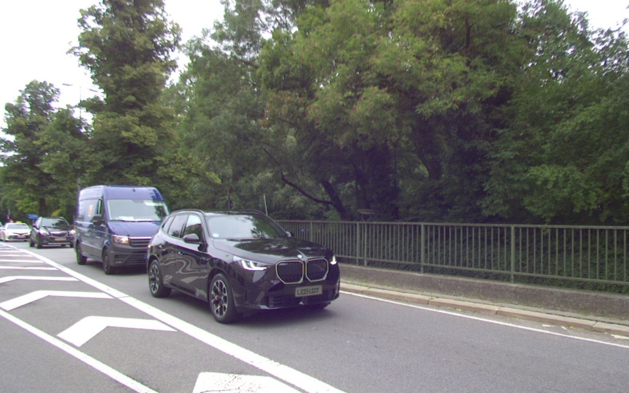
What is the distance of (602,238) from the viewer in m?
12.3

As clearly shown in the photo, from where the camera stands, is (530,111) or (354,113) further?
(530,111)

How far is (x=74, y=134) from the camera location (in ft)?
115

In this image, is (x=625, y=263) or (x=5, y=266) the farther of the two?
(x=5, y=266)

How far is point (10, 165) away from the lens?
4724 centimetres

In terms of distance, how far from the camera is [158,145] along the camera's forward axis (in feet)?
112

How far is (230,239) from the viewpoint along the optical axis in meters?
8.74

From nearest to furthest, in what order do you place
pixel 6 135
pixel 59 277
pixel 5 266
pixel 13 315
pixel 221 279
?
pixel 221 279 < pixel 13 315 < pixel 59 277 < pixel 5 266 < pixel 6 135

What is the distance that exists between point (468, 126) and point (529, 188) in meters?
2.47

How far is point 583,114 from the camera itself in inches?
452

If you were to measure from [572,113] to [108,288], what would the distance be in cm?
1262

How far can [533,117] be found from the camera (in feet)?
42.6

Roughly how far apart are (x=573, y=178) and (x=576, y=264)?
2.50 metres

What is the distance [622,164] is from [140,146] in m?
34.5

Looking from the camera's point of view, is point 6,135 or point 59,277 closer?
point 59,277

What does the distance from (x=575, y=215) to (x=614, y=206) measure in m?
0.95

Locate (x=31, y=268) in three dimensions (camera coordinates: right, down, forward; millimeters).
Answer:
(-9132, 2275, 15293)

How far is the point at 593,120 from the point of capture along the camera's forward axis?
36.9 ft

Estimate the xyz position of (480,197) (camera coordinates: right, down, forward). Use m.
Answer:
(5.40, 0.03, 14.81)

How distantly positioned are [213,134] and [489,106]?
10.8 metres

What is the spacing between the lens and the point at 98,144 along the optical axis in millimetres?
33778

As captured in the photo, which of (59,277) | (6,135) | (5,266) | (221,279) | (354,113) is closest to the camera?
(221,279)

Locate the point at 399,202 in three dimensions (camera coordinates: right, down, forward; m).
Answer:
(3.54, 0.26, 19.01)
